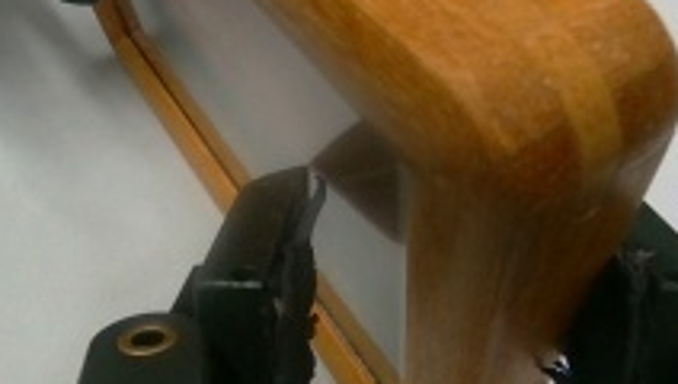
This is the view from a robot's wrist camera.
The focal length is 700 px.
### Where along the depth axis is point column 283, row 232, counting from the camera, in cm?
8.3

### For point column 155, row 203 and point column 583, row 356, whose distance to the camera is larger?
point column 155, row 203

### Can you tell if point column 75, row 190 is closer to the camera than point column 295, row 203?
No

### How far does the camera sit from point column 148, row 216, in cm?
18.7

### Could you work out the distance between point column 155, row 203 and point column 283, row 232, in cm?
11.5

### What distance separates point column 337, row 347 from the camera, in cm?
14.8

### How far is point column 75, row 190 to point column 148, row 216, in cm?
2.2

